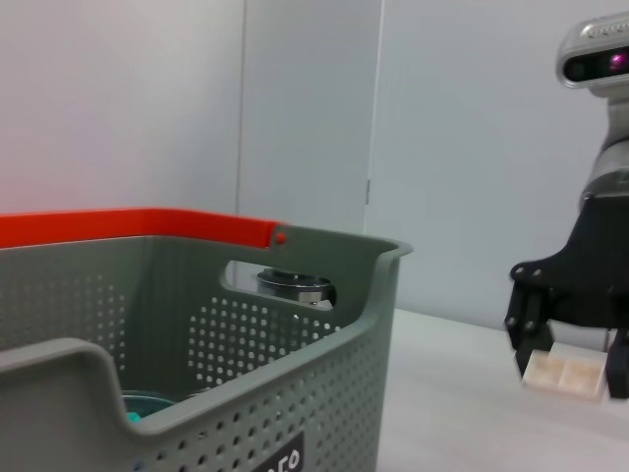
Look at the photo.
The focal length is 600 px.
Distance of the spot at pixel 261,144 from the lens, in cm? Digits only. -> 72.0
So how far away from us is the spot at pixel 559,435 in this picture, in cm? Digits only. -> 58.2
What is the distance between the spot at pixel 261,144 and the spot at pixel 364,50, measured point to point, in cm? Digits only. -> 30.6
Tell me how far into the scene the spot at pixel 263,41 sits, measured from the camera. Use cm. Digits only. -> 69.7
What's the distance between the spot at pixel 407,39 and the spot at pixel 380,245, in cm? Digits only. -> 62.7
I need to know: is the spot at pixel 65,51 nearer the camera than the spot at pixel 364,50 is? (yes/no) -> Yes
